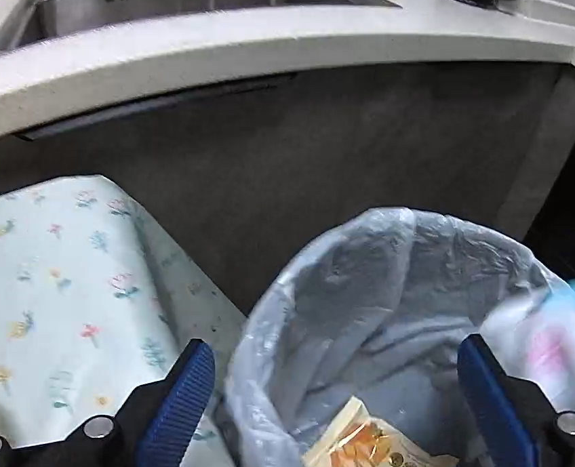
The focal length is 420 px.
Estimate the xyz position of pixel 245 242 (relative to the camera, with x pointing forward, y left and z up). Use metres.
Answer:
(0.589, 0.059, -0.012)

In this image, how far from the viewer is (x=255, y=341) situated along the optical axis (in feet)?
0.659

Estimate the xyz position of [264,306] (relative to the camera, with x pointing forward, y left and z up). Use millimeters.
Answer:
(211, 12, -37)

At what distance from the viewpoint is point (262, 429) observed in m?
0.174

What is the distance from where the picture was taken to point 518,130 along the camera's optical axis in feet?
2.406

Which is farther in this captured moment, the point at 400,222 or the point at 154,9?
the point at 154,9

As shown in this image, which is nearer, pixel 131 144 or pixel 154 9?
pixel 131 144

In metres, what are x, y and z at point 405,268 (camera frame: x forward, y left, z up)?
(0.311, -0.090, -0.027)

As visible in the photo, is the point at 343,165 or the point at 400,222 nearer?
the point at 400,222

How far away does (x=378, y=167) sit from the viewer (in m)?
0.612

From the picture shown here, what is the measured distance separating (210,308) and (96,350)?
0.239 meters

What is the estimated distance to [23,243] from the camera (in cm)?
25.7

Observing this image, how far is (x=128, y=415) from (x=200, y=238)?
0.465 metres

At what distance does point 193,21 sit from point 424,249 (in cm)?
33.8

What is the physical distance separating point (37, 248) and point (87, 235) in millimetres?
40

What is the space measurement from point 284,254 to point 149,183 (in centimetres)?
26.7

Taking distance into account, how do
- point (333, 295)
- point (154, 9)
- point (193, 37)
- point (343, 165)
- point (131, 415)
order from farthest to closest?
1. point (154, 9)
2. point (343, 165)
3. point (193, 37)
4. point (333, 295)
5. point (131, 415)

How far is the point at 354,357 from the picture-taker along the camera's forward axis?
0.376 m

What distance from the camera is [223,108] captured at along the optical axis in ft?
1.394

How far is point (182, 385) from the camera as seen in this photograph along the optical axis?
0.323 feet

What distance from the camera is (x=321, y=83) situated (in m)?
0.459

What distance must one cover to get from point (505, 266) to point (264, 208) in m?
0.342

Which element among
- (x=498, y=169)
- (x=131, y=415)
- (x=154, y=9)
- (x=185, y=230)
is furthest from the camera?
(x=498, y=169)
